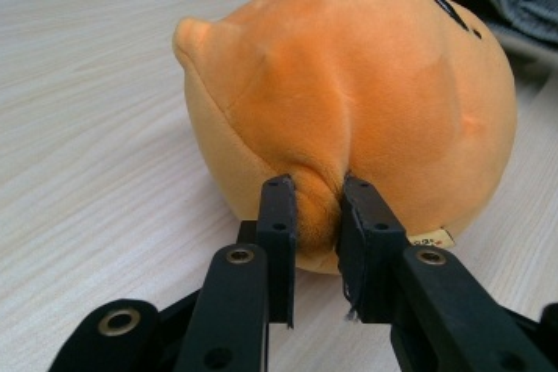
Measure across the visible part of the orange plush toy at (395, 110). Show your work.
Actual size: about 11.7 cm
Edge pixels: (205, 160), (512, 80)
Size in pixels = sqrt((512 - 205)^2 + (160 - 80)^2) = 317 px
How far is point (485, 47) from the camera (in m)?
0.118
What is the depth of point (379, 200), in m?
0.087
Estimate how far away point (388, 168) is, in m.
0.099
